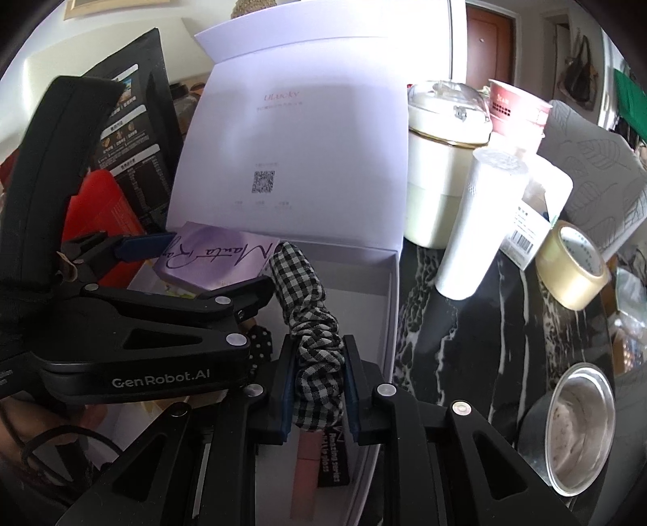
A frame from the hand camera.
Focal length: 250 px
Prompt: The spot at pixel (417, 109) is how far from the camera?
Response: 6.0 inches.

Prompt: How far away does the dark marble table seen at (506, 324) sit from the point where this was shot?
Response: 7.1 inches.

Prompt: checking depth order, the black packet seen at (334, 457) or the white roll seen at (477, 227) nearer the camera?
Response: The black packet.

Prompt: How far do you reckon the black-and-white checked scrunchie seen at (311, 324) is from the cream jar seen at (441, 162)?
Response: 6.3 inches.

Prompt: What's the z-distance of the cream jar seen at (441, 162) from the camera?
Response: 6.4 inches.

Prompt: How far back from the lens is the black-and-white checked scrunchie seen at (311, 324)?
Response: 4.1 inches.

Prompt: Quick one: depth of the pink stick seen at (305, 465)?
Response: 4.3 inches.

